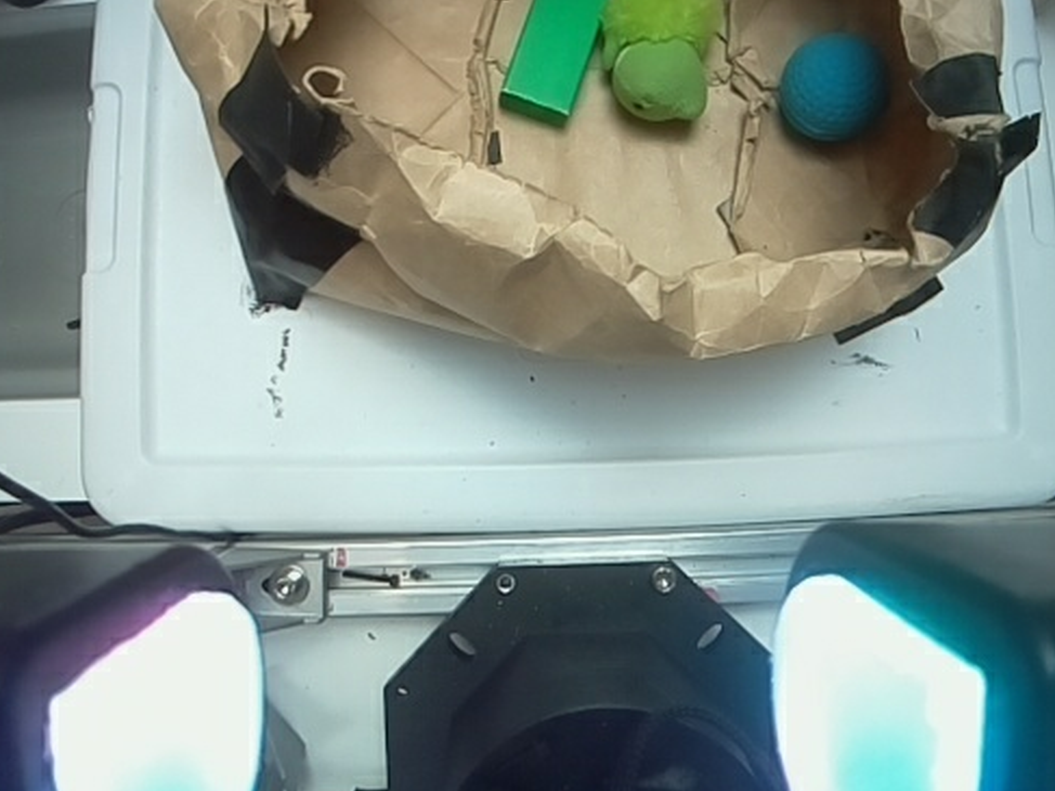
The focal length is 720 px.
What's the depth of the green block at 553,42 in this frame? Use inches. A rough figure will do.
11
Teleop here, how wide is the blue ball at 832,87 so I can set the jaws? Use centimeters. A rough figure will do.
4
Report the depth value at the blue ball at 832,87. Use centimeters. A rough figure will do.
26
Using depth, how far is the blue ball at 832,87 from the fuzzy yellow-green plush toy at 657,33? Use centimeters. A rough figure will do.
7
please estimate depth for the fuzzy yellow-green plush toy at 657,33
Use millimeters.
273
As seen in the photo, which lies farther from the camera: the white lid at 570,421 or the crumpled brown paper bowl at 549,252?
white lid
